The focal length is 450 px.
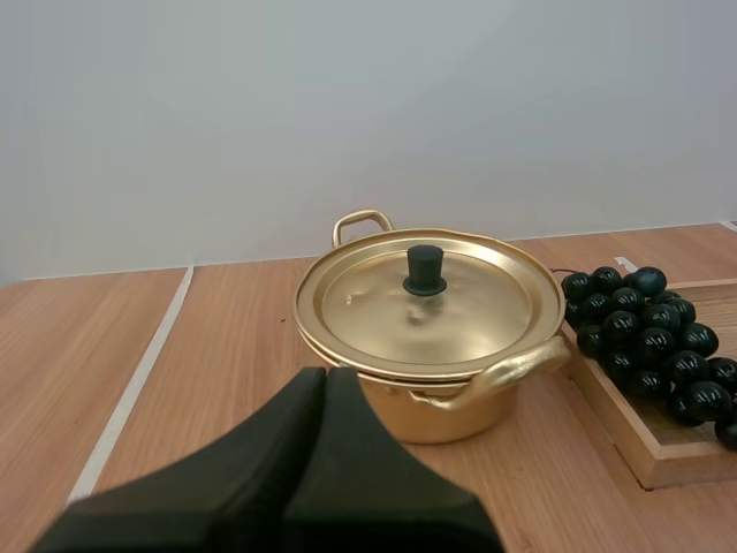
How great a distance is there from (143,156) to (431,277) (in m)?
0.314

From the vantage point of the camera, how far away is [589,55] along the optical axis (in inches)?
16.37

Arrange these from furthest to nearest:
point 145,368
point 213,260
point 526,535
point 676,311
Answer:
point 213,260 → point 145,368 → point 676,311 → point 526,535

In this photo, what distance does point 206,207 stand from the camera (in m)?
0.453

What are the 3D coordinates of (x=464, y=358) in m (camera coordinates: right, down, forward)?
(0.046, 0.044, 0.235)

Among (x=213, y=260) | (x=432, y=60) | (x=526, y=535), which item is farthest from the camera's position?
(x=213, y=260)

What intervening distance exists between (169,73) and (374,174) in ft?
0.671

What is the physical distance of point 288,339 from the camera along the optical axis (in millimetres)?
369

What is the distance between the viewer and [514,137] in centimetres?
44.9

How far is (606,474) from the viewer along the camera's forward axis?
0.822 feet

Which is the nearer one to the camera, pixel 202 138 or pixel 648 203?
pixel 202 138

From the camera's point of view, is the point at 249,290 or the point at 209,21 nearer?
the point at 209,21

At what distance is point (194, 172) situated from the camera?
0.433 meters

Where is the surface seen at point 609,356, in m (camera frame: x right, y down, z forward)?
(0.147, 0.051, 0.281)

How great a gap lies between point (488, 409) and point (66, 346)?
1.132 ft

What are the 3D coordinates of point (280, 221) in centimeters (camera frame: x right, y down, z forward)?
(-10.1, -5.6, 46.9)

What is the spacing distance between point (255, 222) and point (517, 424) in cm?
32.1

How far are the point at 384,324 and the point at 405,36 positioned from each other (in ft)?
0.896

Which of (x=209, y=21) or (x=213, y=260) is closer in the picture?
(x=209, y=21)

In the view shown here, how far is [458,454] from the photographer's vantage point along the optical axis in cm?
26.7

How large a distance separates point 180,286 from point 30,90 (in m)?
0.209

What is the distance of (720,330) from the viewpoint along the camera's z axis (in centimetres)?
34.1

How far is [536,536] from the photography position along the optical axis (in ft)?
0.730
